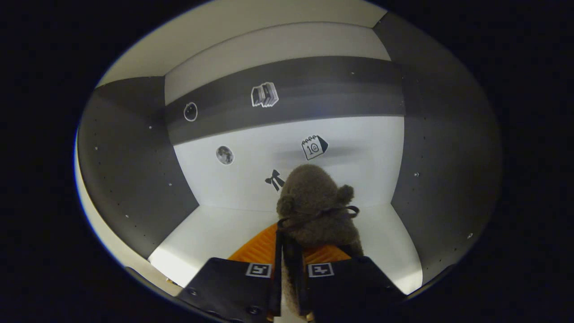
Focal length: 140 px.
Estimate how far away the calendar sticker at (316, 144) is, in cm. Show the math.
Actual span ~ 4.0 cm
Edges: (303, 151), (325, 140)
Apparent span = sqrt((325 - 303)**2 + (151 - 140)**2) = 25 px
Distance from the camera = focal length * actual span / apparent span = 140 * 4.0 / 25 = 22.4 cm
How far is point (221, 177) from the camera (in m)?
0.283
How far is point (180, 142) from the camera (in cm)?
26.5
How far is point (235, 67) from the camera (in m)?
0.184
